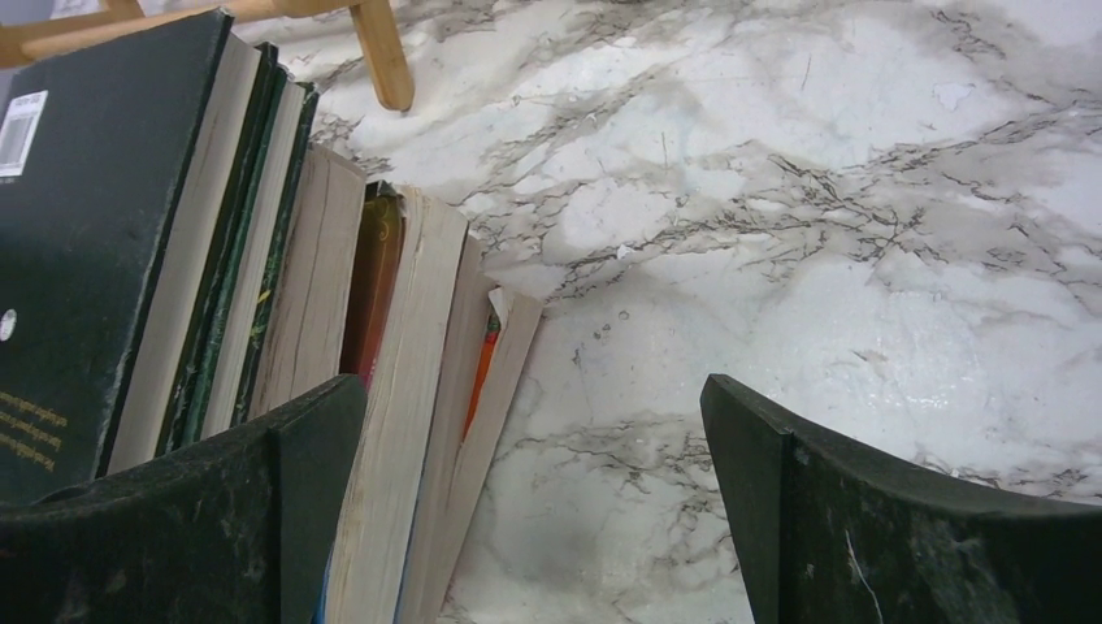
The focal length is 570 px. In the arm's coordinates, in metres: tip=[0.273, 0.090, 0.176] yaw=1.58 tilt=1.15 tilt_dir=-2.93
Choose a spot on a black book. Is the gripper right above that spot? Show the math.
Black book: pixel (120, 133)
Going straight down, the gripper lands at: (667, 417)
Gap right in the image ≈ -0.104 m
Gap up in the image ≈ 0.071 m
Image right, in the arm's axes = (cos(yaw), sin(yaw)) = (cos(1.58), sin(1.58)) = (-0.009, 1.000)
Image up, in the arm's axes = (-sin(yaw), cos(yaw)) = (-1.000, -0.009)
Move = gap right * image right + gap up * image up = -0.104 * (-0.009, 1.000) + 0.071 * (-1.000, -0.009) = (-0.070, -0.105) m
Goal = tip + move = (0.273, 0.090) + (-0.070, -0.105) = (0.203, -0.015) m
Distance to move = sqrt((-0.070)^2 + (-0.105)^2) = 0.126 m
Lined up (within 0.02 m)? 0.126 >= 0.02, so no
